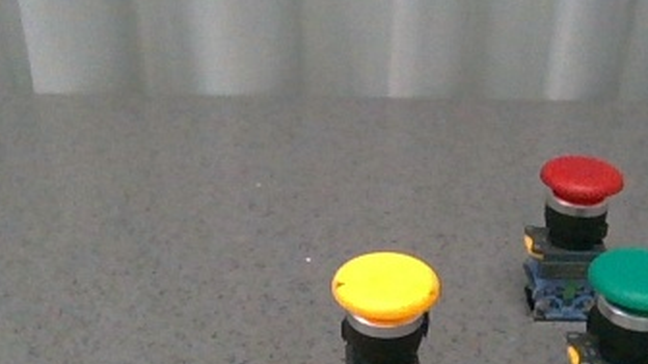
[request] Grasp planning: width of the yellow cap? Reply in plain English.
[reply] Approximately 0.038 meters.
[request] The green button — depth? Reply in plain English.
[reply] The green button sits about 0.280 meters away.
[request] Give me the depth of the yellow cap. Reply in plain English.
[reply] Its depth is about 0.276 meters.
